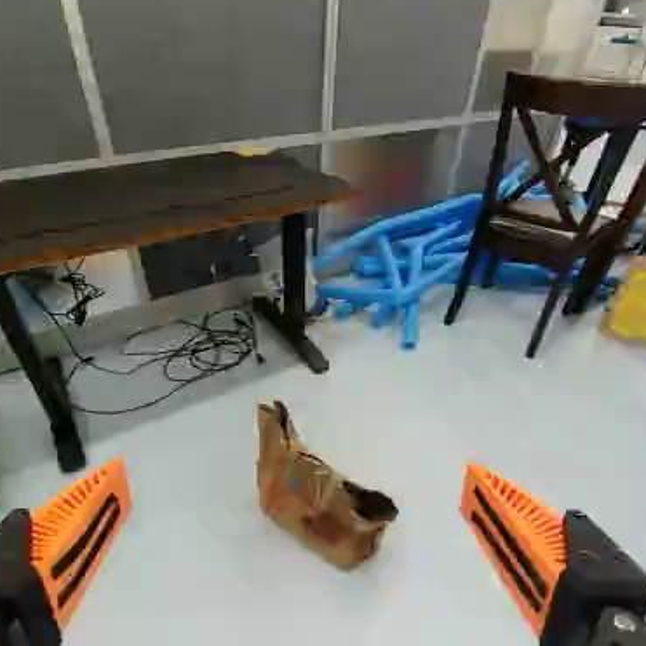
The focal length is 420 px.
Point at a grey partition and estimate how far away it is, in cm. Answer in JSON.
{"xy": [204, 44], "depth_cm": 134.9}
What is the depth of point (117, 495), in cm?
16.8
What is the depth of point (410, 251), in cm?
204.4
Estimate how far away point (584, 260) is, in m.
1.814
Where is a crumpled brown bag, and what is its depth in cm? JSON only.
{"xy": [310, 493], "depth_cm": 94.0}
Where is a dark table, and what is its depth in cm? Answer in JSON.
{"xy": [124, 209], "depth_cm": 105.4}
